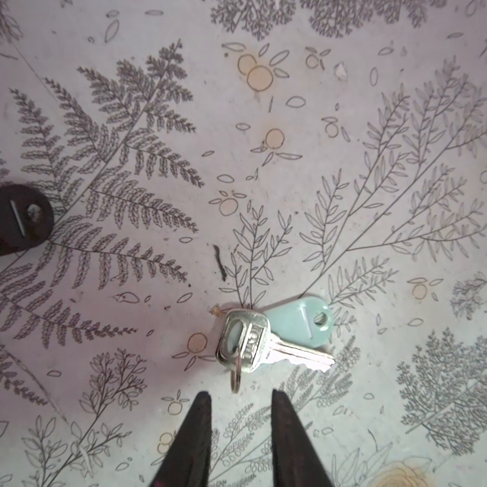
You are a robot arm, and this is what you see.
the move from the silver key seen at column 258, row 342 to the pale teal tag seen at column 298, row 324 in camera left/right, up/down, forward/back?
19 mm right, then 6 mm up, then 4 mm forward.
Is the width of the pale teal tag larger than 63 mm?
No.
